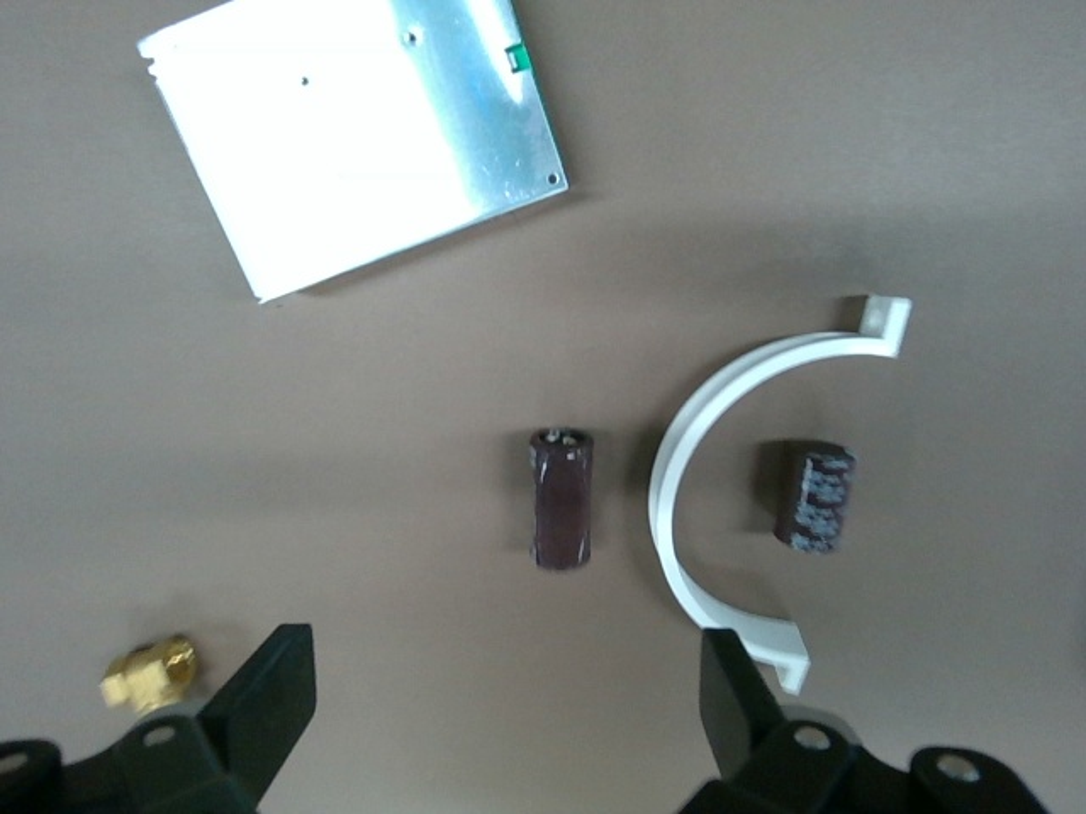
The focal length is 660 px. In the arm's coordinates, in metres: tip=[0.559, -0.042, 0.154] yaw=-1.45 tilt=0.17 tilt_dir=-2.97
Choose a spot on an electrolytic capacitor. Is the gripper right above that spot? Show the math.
Electrolytic capacitor: pixel (560, 450)
Going straight down, the gripper lands at: (523, 458)
Error right in the picture ≈ 0.018 m
Error up in the picture ≈ 0.013 m
Picture right, in the arm's axes = (cos(yaw), sin(yaw)) = (cos(-1.45), sin(-1.45)) = (0.121, -0.993)
Picture up, in the arm's axes = (-sin(yaw), cos(yaw)) = (0.993, 0.121)
Move = error right × picture right + error up × picture up = 0.018 × (0.121, -0.993) + 0.013 × (0.993, 0.121) = (0.015, -0.016) m
New position = tip + move = (0.559, -0.042) + (0.015, -0.016) = (0.574, -0.058) m
Length of the move = √(0.015² + (-0.016)²) = 0.022 m
Lined up (within 0.02 m)? 0.022 ≥ 0.02, so no
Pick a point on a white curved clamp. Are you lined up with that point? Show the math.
White curved clamp: pixel (771, 640)
Going straight down, the gripper lands at: (523, 458)
Error right in the picture ≈ 0.122 m
Error up in the picture ≈ -0.092 m
Picture right, in the arm's axes = (cos(yaw), sin(yaw)) = (cos(-1.45), sin(-1.45)) = (0.121, -0.993)
Picture up, in the arm's axes = (-sin(yaw), cos(yaw)) = (0.993, 0.121)
Move = error right × picture right + error up × picture up = 0.122 × (0.121, -0.993) + (-0.092) × (0.993, 0.121) = (-0.077, -0.132) m
New position = tip + move = (0.559, -0.042) + (-0.077, -0.132) = (0.482, -0.174) m
Length of the move = √((-0.077)² + (-0.132)²) = 0.153 m
Lined up (within 0.02 m)? 0.153 ≥ 0.02, so no
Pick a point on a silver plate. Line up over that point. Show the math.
Silver plate: pixel (357, 131)
Going straight down, the gripper lands at: (523, 458)
Error right in the picture ≈ -0.055 m
Error up in the picture ≈ 0.143 m
Picture right, in the arm's axes = (cos(yaw), sin(yaw)) = (cos(-1.45), sin(-1.45)) = (0.121, -0.993)
Picture up, in the arm's axes = (-sin(yaw), cos(yaw)) = (0.993, 0.121)
Move = error right × picture right + error up × picture up = -0.055 × (0.121, -0.993) + 0.143 × (0.993, 0.121) = (0.135, 0.072) m
New position = tip + move = (0.559, -0.042) + (0.135, 0.072) = (0.694, 0.030) m
Length of the move = √(0.135² + 0.072²) = 0.153 m
Lined up before moving (within 0.02 m)? 0.153 ≥ 0.02, so no
